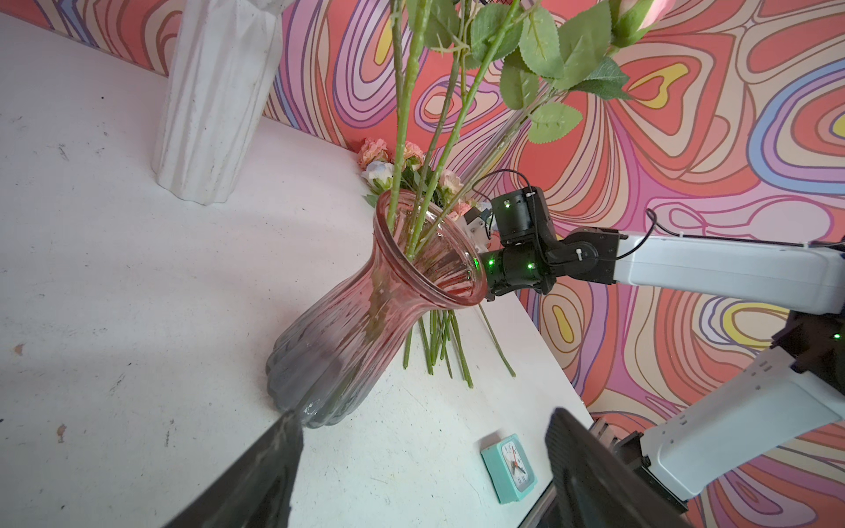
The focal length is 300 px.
Prompt: where's the teal clock relative to the fingertips? xyz in inches, axes x right, y down, z forward
Response: (4.2, 7.8, 11.7)

Prompt: How would the fingertips need to move, in inches along the camera axes x right, y down, z forward, to reach the white vase? Give x, y, z.
Response: (-6.9, -8.6, 6.6)

